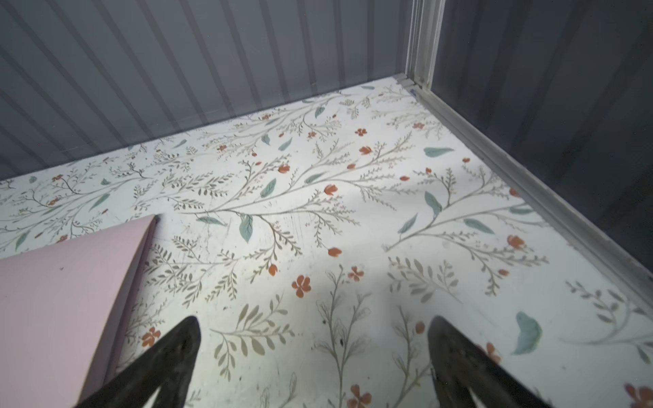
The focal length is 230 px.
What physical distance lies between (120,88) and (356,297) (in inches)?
19.61

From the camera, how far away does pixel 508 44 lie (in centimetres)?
26.6

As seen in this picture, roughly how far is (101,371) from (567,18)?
48.0 centimetres

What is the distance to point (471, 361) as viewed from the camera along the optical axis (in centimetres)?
7.2

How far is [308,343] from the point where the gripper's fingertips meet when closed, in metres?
0.082

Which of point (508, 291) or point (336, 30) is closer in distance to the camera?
point (508, 291)

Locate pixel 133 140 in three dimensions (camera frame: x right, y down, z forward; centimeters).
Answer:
(-36.8, -11.0, 46.3)

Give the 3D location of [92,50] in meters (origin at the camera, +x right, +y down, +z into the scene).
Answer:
(-0.348, -0.217, 0.357)

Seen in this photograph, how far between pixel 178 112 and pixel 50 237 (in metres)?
0.261

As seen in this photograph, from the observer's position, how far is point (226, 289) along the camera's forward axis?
0.202m

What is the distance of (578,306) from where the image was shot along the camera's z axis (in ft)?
0.488

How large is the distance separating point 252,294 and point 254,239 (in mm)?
54

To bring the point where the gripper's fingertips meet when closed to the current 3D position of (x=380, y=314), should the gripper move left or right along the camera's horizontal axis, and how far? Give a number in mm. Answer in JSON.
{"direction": "right", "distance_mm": 48}

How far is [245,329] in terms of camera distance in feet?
0.580

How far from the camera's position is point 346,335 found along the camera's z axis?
162 millimetres

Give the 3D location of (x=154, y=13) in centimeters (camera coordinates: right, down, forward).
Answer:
(-23.8, -25.8, 33.9)

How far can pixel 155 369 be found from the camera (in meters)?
0.067

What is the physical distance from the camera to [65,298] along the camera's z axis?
0.225m

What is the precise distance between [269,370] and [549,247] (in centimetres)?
22.5

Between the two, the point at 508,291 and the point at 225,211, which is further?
the point at 225,211

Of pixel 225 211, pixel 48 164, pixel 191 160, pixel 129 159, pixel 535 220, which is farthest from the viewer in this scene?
pixel 48 164

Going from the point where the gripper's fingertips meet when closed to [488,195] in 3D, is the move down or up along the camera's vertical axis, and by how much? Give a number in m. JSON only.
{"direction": "up", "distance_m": 0.053}

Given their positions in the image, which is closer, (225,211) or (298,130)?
(225,211)

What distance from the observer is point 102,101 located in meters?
0.407

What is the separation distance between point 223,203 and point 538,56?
1.220ft

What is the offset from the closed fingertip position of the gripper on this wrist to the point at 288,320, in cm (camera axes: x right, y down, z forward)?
(-2.0, 3.7, 8.1)

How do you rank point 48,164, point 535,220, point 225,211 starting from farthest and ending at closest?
1. point 48,164
2. point 225,211
3. point 535,220
